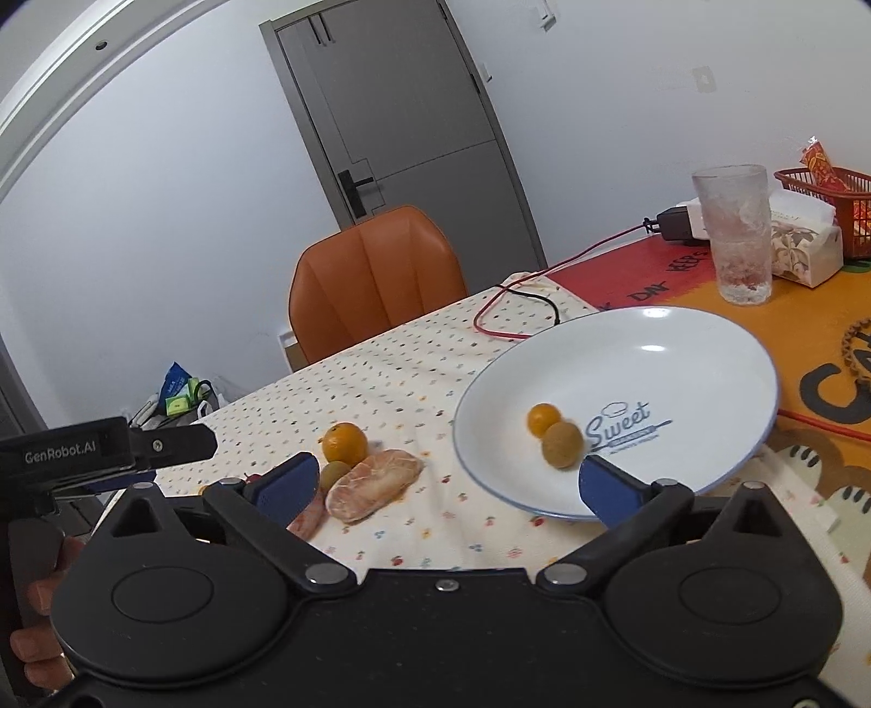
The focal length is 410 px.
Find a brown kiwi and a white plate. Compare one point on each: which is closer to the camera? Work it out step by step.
Brown kiwi: at (564, 441), depth ≈ 22.9 cm
White plate: at (673, 386), depth ≈ 25.4 cm
Depths: 22.9 < 25.4
Closer to the camera: brown kiwi
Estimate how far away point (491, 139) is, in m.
1.789
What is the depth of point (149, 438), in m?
0.148
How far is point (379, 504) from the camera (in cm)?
27.1
